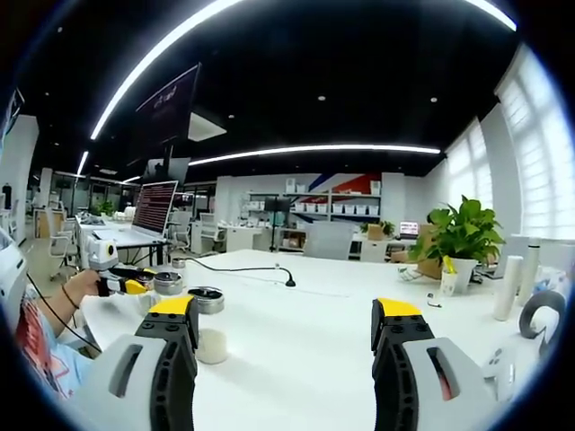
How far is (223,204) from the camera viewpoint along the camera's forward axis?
5.668 meters

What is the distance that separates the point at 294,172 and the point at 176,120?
5255 mm

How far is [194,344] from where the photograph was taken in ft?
0.255

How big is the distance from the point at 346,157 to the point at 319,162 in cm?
79.4

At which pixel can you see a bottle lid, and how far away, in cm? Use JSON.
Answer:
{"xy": [168, 283], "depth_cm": 25.7}

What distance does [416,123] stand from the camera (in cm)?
238.3

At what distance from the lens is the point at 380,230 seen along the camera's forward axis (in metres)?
2.851

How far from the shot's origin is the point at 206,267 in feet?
2.492

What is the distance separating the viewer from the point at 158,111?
618 mm

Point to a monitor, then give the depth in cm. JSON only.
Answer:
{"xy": [154, 208], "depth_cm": 68.9}

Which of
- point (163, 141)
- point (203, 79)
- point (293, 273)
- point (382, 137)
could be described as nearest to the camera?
point (163, 141)

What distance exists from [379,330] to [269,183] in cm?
578.7

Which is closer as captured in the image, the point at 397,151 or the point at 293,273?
the point at 293,273

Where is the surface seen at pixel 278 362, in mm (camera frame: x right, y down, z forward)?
(-13, 242, 240)

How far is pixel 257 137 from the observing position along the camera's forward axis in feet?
12.175

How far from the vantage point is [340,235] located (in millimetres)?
1568

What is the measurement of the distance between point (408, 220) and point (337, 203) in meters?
2.151

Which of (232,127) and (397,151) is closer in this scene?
(232,127)

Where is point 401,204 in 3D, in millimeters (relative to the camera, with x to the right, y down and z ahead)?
(3233, -297, 4604)
